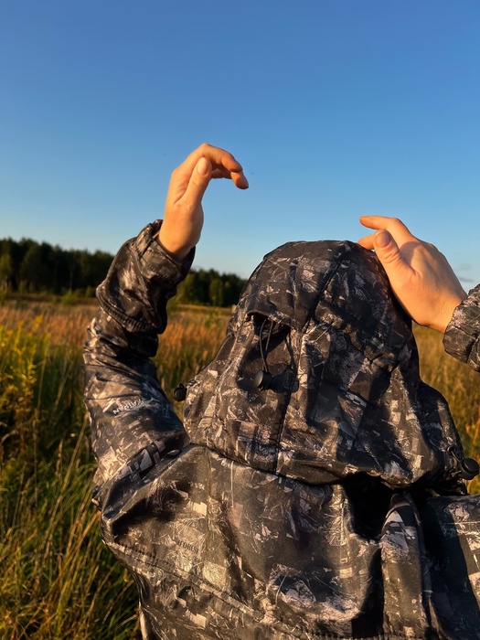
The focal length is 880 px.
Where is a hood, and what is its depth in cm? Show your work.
Location: (321, 375)
Opposite edges: (241, 301), (442, 479)
Size in the image = sqrt((442 - 241)^2 + (479 - 301)^2) = 268 px
Real size: about 31.0 cm
Depth = focal length * real size / size in the image = 880 * 31.0 / 268 = 101.8 cm
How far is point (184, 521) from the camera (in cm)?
104.9
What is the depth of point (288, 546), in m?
0.963
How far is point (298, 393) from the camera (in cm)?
99.9
